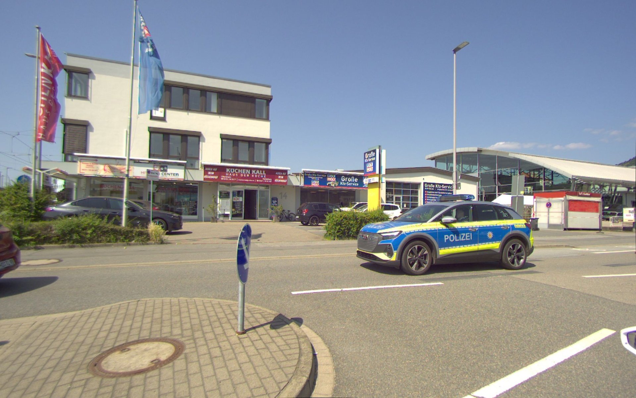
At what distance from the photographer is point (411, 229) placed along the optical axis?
7.06m

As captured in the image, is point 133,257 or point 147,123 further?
point 147,123

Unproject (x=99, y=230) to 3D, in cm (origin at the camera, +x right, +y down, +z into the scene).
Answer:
(-704, 88, 1038)

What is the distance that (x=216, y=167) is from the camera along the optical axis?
22806 mm

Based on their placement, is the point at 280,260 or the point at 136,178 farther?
the point at 136,178

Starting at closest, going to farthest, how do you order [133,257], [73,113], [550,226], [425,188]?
[133,257] < [73,113] < [550,226] < [425,188]

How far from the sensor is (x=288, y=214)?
27.3 meters

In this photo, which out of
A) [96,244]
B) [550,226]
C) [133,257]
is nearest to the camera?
[133,257]

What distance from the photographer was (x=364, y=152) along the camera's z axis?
651 inches

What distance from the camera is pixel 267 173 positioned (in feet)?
79.3

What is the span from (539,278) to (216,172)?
66.4 feet

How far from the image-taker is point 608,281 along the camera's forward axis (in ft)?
21.4

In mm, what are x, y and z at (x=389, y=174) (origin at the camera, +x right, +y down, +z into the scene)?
(6531, -2471, 30917)

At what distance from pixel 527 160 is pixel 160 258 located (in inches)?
1657

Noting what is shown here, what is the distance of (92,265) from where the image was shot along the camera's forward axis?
308 inches

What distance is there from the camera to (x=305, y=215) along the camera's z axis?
19748 millimetres

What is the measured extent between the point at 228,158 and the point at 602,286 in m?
26.7

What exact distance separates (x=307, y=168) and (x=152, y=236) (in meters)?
15.3

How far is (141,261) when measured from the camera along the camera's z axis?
27.7 feet

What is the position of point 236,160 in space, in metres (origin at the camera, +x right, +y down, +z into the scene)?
(-6.63, -3.11, 25.83)

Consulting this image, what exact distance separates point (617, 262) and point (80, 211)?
17984 millimetres

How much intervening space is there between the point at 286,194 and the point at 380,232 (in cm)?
2050

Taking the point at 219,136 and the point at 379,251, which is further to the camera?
the point at 219,136
